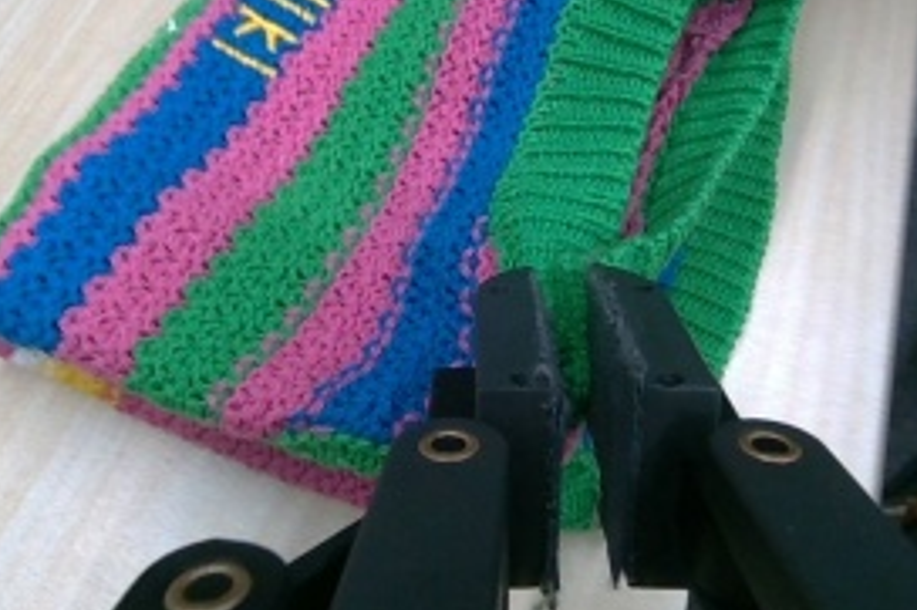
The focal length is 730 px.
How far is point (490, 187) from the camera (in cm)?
12.7
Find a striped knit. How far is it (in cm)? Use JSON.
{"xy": [460, 89], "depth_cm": 13.8}
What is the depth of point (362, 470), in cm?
9.9
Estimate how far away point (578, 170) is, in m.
0.124
